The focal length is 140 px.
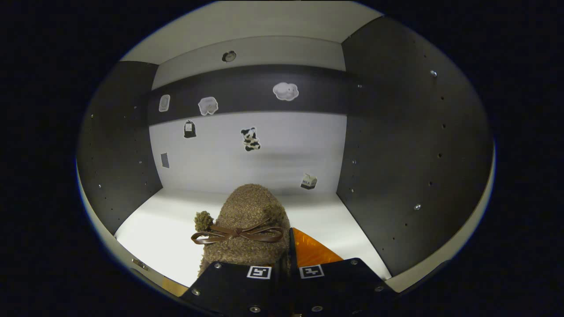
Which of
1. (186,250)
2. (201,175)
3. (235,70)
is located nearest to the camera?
(186,250)

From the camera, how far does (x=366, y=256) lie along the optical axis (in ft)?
0.454

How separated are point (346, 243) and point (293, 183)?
19.3 cm

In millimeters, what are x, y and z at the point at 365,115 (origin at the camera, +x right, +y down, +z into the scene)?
(141, -90, 197)

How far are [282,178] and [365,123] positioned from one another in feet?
0.717

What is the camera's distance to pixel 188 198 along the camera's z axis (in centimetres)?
28.9

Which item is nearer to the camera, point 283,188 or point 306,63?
point 306,63

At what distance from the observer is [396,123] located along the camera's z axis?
129 millimetres

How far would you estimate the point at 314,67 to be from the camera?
0.733 ft

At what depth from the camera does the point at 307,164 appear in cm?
30.7

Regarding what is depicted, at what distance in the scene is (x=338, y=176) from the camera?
32.3 centimetres

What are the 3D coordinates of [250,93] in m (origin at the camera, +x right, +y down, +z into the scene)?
(-0.064, -0.152, 0.241)

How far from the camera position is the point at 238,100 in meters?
0.245

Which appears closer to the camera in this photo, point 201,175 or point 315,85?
point 315,85

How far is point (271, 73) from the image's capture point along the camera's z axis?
8.92 inches

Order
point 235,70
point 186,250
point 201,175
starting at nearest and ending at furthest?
point 186,250, point 235,70, point 201,175

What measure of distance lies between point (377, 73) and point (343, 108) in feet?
0.426

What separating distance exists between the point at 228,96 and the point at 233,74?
0.058 m

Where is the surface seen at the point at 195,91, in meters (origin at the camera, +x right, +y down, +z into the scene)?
(-0.189, -0.173, 0.224)

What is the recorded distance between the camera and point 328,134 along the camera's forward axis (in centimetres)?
28.3

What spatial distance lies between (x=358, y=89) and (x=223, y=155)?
0.315m

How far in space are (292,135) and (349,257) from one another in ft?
0.893

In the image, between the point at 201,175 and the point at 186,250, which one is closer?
the point at 186,250
